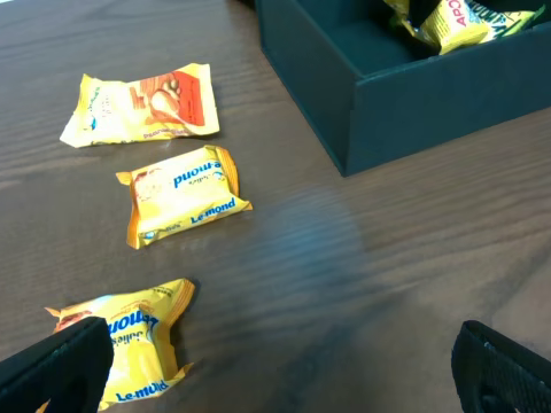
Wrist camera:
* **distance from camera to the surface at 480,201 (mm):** 241
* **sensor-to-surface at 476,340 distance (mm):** 84
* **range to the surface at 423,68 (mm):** 203
